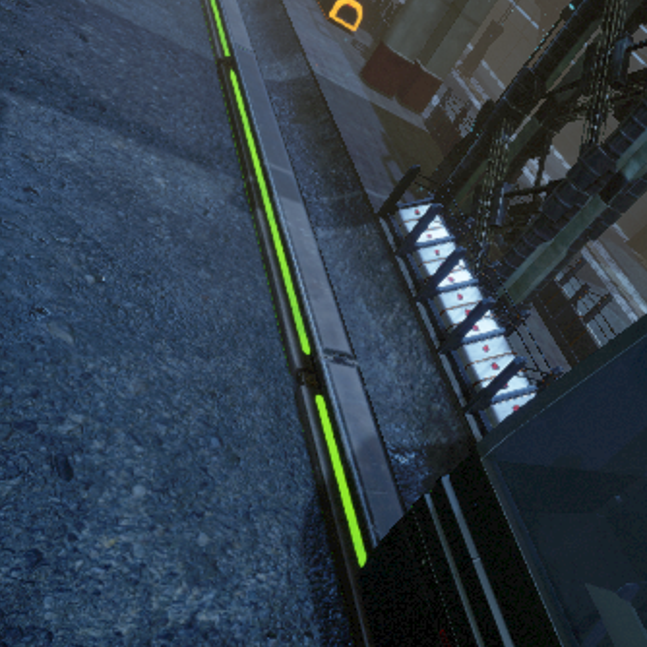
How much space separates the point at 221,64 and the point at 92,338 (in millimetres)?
9996

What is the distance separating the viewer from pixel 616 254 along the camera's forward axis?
20.6m

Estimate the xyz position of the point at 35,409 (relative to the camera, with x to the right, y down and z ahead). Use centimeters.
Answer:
(-297, 93, 706)

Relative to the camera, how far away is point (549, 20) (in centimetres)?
2818

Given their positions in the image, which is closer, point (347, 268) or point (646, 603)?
point (646, 603)

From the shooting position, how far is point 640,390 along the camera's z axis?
4.49 meters

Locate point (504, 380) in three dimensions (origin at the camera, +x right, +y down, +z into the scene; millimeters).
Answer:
(2622, 825, 8562)

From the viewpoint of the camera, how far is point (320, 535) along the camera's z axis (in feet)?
25.1

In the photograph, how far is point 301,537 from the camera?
7.49 meters

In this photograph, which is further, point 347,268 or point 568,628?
point 347,268

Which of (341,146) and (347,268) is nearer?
(347,268)

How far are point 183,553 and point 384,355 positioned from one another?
4.73 meters

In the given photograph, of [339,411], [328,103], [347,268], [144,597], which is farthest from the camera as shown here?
[328,103]

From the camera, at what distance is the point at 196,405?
26.7ft

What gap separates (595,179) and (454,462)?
4943mm

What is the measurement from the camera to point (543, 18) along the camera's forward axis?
28103 mm

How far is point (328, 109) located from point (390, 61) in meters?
3.73

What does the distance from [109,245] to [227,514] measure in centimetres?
441

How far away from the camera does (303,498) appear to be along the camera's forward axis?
26.0ft

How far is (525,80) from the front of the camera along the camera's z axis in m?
10.9

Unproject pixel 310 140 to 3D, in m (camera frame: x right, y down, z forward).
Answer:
(-0.18, -4.21, 14.63)

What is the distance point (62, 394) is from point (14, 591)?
2.24 m

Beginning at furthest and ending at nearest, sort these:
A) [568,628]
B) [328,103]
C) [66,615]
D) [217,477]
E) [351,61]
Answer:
[351,61]
[328,103]
[217,477]
[66,615]
[568,628]
